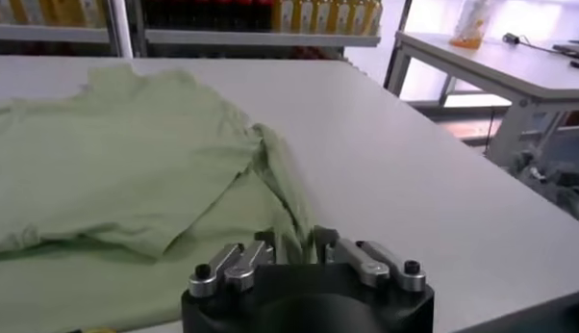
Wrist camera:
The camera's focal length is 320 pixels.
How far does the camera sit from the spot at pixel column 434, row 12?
approx. 199 centimetres

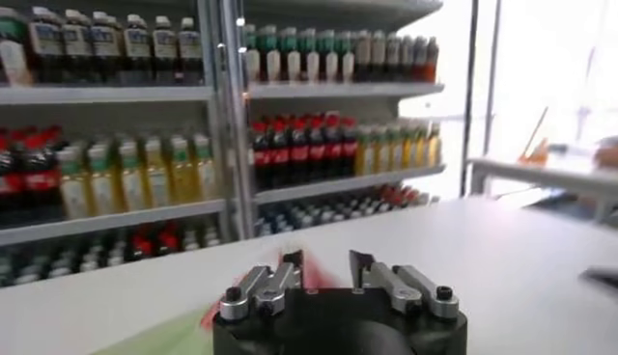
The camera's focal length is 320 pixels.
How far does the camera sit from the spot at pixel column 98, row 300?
approx. 39 centimetres

